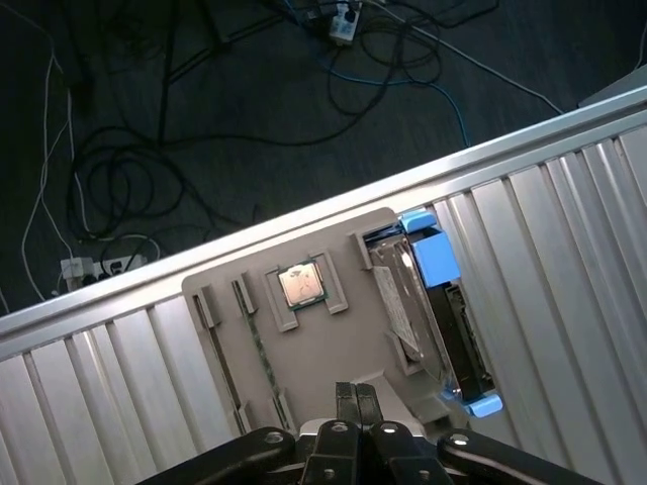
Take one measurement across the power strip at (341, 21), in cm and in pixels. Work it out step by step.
Real size ≈ 7.4 cm
Edge pixels: (331, 19), (356, 25)
Size in the image = √((356 − 331)² + (25 − 19)²) = 26 px
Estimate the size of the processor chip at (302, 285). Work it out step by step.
Real size ≈ 3.6 cm
Edge pixels: (295, 264), (308, 304)
Size in the image = √((308 − 295)² + (304 − 264)²) = 42 px
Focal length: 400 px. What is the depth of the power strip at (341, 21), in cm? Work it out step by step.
Depth = focal length × real size / size in the image = 400 × 7.4 / 26 = 113.8 cm
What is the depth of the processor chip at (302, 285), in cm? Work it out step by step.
Depth = focal length × real size / size in the image = 400 × 3.6 / 42 = 34.3 cm
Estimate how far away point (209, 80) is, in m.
1.176
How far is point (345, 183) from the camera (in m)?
1.177
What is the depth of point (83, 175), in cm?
117.1
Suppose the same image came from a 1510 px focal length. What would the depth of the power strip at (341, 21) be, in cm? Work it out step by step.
Depth = focal length × real size / size in the image = 1510 × 7.4 / 26 = 429.8 cm
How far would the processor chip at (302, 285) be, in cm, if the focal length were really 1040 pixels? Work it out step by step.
Depth = focal length × real size / size in the image = 1040 × 3.6 / 42 = 89.1 cm
